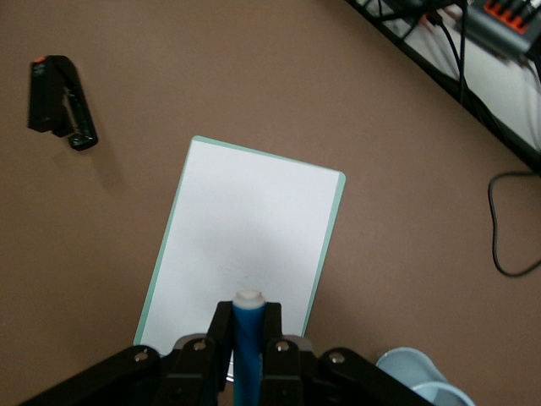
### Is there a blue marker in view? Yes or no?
yes

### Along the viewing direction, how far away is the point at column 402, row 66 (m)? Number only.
0.444

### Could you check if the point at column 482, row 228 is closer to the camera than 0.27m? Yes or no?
no

